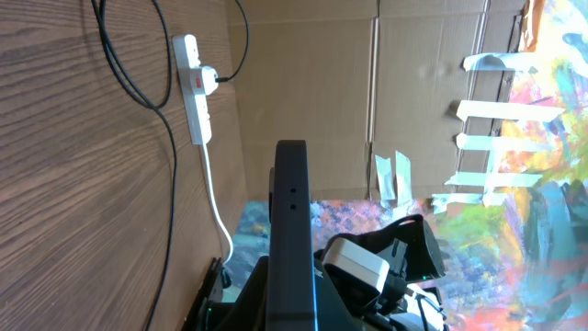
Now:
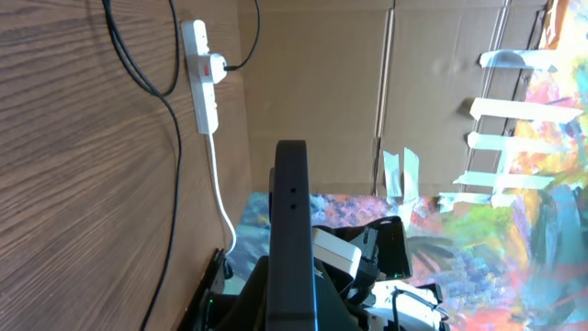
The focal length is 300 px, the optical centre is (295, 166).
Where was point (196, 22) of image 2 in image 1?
[186, 36]
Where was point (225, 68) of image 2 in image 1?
[216, 80]
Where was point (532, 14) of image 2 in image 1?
[510, 18]
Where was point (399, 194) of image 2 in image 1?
[392, 197]
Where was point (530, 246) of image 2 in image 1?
[523, 244]
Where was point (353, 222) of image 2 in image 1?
[349, 226]
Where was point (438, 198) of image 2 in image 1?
[431, 199]
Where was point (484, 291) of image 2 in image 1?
[482, 291]
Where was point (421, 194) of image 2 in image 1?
[414, 196]
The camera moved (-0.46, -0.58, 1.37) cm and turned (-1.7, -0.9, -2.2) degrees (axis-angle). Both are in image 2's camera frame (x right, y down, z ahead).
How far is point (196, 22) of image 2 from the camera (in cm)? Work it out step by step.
Match in image 1: (186, 36)
Lens distortion: small
Corrected for the turn = (186, 36) rotated by (1.7, 0.9, 2.2) degrees = (195, 22)
Disparity in x = 195 − 196 = -1 px, too small to triangulate
Estimated depth ≈ 51.3 cm
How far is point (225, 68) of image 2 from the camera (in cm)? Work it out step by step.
Match in image 1: (216, 80)
Lens distortion: small
Corrected for the turn = (216, 80) rotated by (1.7, 0.9, 2.2) degrees = (224, 68)
Disparity in x = 224 − 225 = -1 px, too small to triangulate
Estimated depth ≈ 55.5 cm
